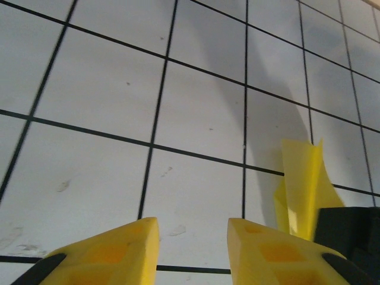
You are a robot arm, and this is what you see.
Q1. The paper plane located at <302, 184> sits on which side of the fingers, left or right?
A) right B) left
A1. A

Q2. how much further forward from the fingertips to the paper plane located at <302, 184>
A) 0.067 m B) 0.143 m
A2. B

